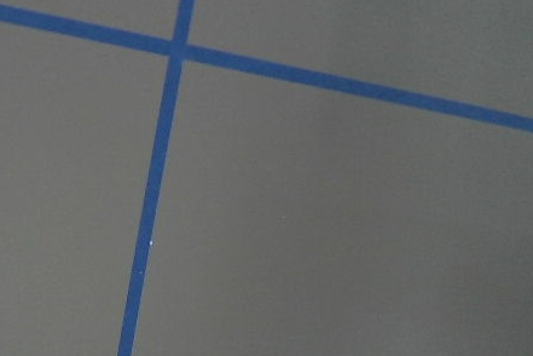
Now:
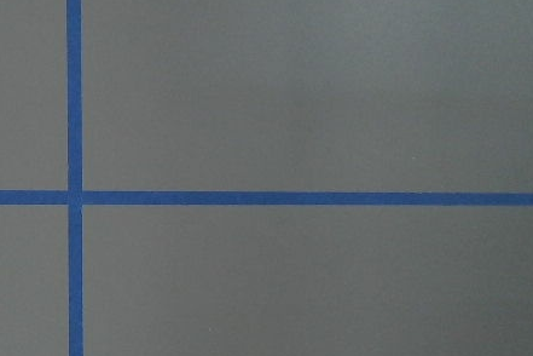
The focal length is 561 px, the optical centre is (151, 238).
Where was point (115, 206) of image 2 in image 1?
[216, 68]
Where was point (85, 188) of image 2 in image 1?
[189, 41]
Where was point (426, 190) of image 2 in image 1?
[529, 115]
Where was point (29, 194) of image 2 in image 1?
[131, 36]
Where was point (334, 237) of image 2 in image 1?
[427, 146]
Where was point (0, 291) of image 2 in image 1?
[84, 135]
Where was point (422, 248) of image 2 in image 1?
[509, 175]
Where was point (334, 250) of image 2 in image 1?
[424, 158]
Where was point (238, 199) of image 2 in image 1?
[343, 85]
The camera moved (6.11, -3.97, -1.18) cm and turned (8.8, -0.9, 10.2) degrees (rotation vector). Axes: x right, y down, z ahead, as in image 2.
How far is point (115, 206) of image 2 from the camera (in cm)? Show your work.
Same point in image 1: (216, 68)
Lens distortion: small
Corrected for the turn = (216, 68) rotated by (-8.8, 0.9, -10.2) degrees = (200, 149)
Disparity in x = 200 - 115 = 85 px
Pixels from centre = 200 - 151 = 49 px
Depth = (focal length * move right - pixels from centre * move ahead) / disparity = (561 * 6.11 - 49 * (-1.18)) / 85 = (3427.71 - (-57.82)) / 85 = 3485.53 / 85 = 41.0 cm
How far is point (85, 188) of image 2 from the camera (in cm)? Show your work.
Same point in image 1: (189, 41)
Lens distortion: small
Corrected for the turn = (189, 41) rotated by (-8.8, 0.9, -10.2) degrees = (169, 129)
Disparity in x = 169 - 85 = 84 px
Pixels from centre = 169 - 151 = 18 px
Depth = (focal length * move right - pixels from centre * move ahead) / disparity = (561 * 6.11 - 18 * (-1.18)) / 84 = (3427.71 - (-21.24)) / 84 = 3448.95 / 84 = 41.1 cm
